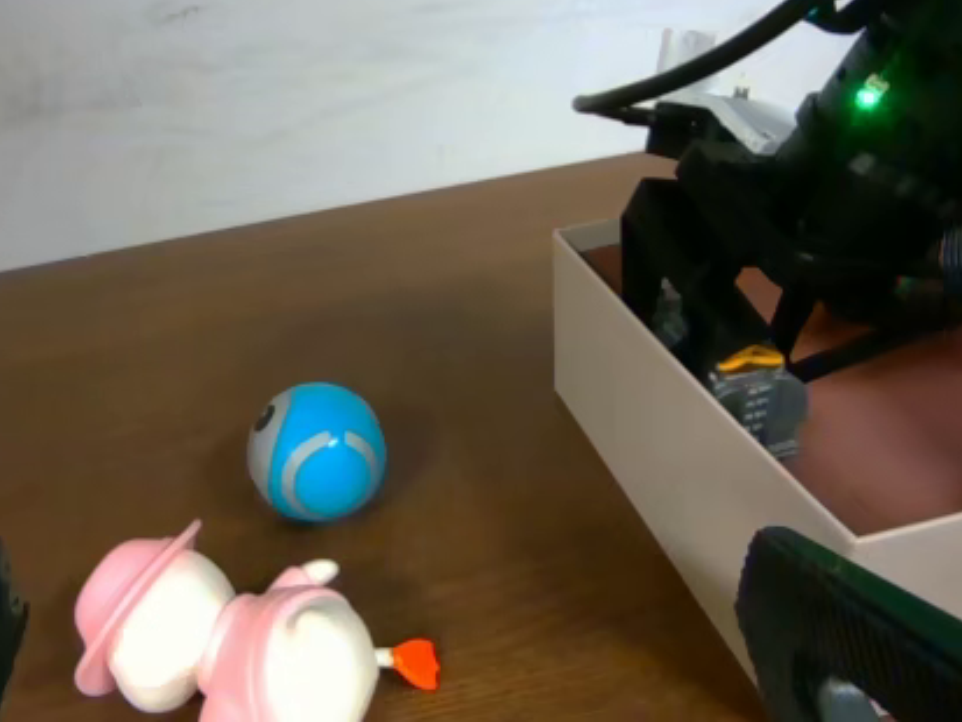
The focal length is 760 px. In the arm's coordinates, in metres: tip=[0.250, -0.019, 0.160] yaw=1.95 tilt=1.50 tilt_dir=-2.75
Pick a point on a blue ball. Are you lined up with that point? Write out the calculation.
Blue ball: at (315, 434)
Where the gripper would land if lowered straight down: below the image
Error right in the image ≈ -0.043 m
Error up in the image ≈ 0.170 m
Image right, in the arm's axes = (cos(yaw), sin(yaw)) = (cos(1.95), sin(1.95)) = (-0.370, 0.929)
Image up, in the arm's axes = (-sin(yaw), cos(yaw)) = (-0.929, -0.370)
Move = error right * image right + error up * image up = -0.043 * (-0.370, 0.929) + 0.170 * (-0.929, -0.370) = (-0.142, -0.103) m
Goal = tip + move = (0.250, -0.019) + (-0.142, -0.103) = (0.108, -0.122) m
Distance to move = sqrt((-0.142)^2 + (-0.103)^2) = 0.175 m
Lined up (within 0.02 m)? 0.175 >= 0.02, so no
